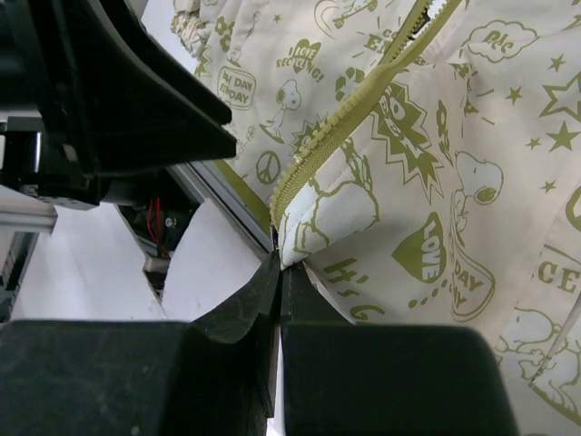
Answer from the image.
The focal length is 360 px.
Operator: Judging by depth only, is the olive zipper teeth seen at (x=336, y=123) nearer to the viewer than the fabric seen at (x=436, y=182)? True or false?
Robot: True
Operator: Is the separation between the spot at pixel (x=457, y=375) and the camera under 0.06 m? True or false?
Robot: True
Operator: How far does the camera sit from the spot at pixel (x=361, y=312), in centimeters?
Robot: 14.7 cm
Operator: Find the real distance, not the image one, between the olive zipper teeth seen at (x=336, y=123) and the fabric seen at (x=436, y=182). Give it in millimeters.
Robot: 54 mm
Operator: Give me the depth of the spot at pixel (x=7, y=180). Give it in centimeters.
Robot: 31.8 cm
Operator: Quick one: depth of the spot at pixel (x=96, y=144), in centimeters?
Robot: 18.9 cm
